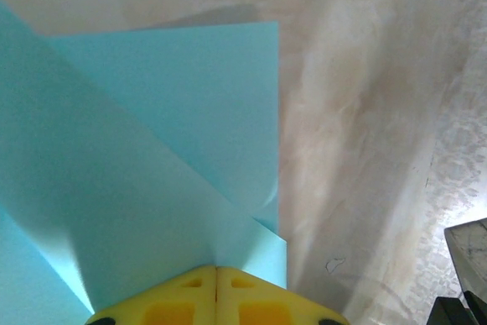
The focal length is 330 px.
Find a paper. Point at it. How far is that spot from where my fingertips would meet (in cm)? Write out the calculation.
Where the fingertips would meet: pixel (216, 283), depth ≈ 9.4 cm
Paper: pixel (121, 217), depth ≈ 7.0 cm
Ahead = object depth - fingertip depth = 7.0 - 9.4 = -2.4 cm
Right of the fingertips ≈ -2.0 cm
Down from the fingertips ≈ -2.3 cm
Total distance = sqrt(ahead^2 + right^2 + down^2) = sqrt((-2.4)^2 + (-2.0)^2 + (-2.3)^2) = 3.9 cm
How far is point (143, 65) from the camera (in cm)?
6.7
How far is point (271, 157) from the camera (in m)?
0.10
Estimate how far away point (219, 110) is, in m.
0.08
